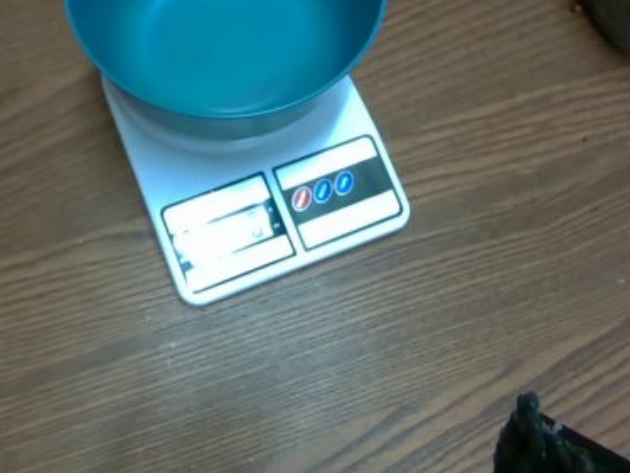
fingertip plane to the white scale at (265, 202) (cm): 23.9
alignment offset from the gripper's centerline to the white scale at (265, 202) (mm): right by 12, then down by 54
